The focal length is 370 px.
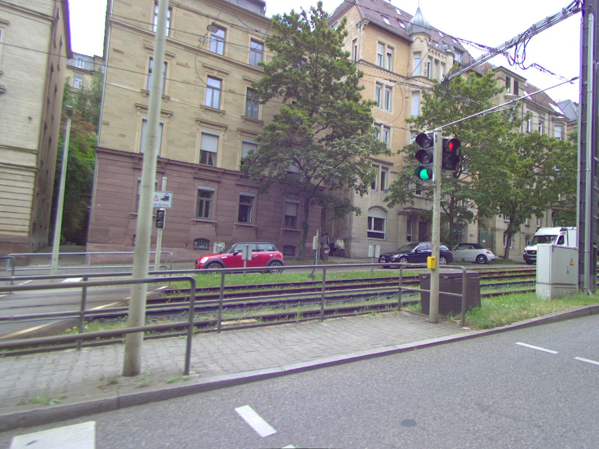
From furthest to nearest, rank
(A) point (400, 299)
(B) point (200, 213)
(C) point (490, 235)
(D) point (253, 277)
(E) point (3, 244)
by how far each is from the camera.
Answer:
(C) point (490, 235)
(B) point (200, 213)
(E) point (3, 244)
(D) point (253, 277)
(A) point (400, 299)

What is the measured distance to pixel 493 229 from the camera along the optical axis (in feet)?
124

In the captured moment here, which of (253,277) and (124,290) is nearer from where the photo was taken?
(124,290)

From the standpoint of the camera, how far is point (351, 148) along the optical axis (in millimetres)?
18545

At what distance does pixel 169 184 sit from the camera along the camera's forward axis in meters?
21.8

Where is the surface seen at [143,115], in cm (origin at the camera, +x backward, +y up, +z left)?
(-372, 105, 157)

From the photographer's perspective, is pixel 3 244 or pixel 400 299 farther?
pixel 3 244

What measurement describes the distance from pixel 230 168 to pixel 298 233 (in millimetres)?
5944

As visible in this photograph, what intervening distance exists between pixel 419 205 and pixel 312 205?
8608 mm

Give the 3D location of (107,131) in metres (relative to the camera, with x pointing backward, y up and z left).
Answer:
(-20.25, 4.87, 10.48)

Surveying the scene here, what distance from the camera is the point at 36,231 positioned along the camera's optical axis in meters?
23.2

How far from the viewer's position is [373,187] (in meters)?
30.1

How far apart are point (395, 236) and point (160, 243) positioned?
18625 millimetres

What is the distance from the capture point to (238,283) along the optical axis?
1117 centimetres

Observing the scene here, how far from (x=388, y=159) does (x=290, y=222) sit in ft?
34.3

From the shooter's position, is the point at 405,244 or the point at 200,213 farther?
the point at 405,244

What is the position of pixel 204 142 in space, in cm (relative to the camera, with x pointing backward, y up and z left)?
(-2306, 489, 593)

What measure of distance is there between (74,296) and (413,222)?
2762 centimetres

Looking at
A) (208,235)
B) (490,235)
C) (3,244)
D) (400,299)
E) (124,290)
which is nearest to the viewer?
(400,299)

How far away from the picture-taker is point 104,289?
9.64 metres

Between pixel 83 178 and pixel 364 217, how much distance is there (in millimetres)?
24751

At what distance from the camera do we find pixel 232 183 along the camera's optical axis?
77.7 ft

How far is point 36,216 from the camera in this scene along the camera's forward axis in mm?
22445
